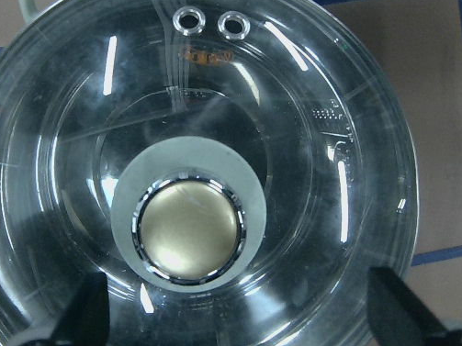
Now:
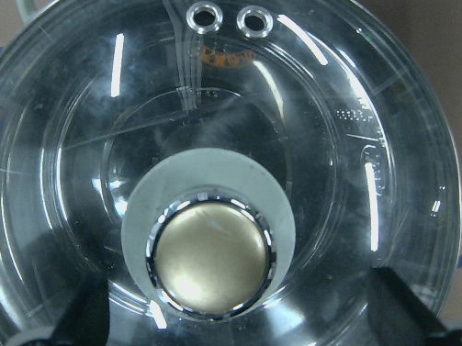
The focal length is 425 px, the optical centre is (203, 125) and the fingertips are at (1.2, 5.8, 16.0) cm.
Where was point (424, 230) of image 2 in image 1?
[386, 222]
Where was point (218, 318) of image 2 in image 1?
[194, 284]
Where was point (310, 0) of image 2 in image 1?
[286, 8]
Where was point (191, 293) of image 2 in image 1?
[171, 259]
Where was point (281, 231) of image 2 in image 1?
[253, 211]
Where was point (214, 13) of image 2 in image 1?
[198, 17]
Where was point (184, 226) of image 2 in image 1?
[165, 201]
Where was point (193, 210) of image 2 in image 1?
[174, 187]
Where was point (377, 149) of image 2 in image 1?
[347, 144]
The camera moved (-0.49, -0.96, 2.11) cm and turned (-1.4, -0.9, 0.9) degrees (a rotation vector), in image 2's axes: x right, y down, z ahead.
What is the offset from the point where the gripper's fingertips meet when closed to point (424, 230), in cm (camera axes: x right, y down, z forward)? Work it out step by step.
Match in image 1: (386, 222)
Lens distortion: small
Corrected for the turn = (386, 222) rotated by (1.4, 0.9, -0.9) degrees = (394, 209)
Parallax in x = 394 − 424 = -30 px
Pixels from centre = 394 − 203 = 191 px
Depth = (focal length × move right − pixels from centre × move ahead) ÷ parallax = (425 × (-0.49) − 191 × 2.11) ÷ (-30) = (-208.25 − 403.01) ÷ (-30) = -611.26 ÷ (-30) = 20.4 cm
Right of the camera = (x − centre x) × depth ÷ focal length = (424 − 203) × 20.4 ÷ 425 = 10.6 cm
Down from the camera = (y − centre y) × depth ÷ focal length = (230 − 125) × 20.4 ÷ 425 = 5.0 cm
Offset = (right, down, depth) − fingertips = (10.6, 5.0, 20.4) − (1.2, 5.8, 16.0) = (9.4, -0.8, 4.4) cm
If I closed now, would that point be between the fingertips? no
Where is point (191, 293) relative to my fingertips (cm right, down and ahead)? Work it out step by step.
Match in image 1: (171, 259)
Lens distortion: small
Corrected for the turn = (171, 259) rotated by (1.4, 0.9, -0.9) degrees = (180, 248)
Parallax in y = 248 − 293 = -45 px
Pixels from centre = 248 − 125 = 123 px
Depth = (focal length × move down − pixels from centre × move ahead) ÷ parallax = (425 × (-0.96) − 123 × 2.11) ÷ (-45) = (-408 − 259.53) ÷ (-45) = -667.53 ÷ (-45) = 14.8 cm
Right of the camera = (x − centre x) × depth ÷ focal length = (191 − 203) × 14.8 ÷ 425 = -0.4 cm
Down from the camera = (y − centre y) × depth ÷ focal length = (293 − 125) × 14.8 ÷ 425 = 5.9 cm
Offset = (right, down, depth) − fingertips = (-0.4, 5.9, 14.8) − (1.2, 5.8, 16.0) = (-1.6, 0.1, -1.2) cm
If I closed now, would that point be between the fingertips? yes
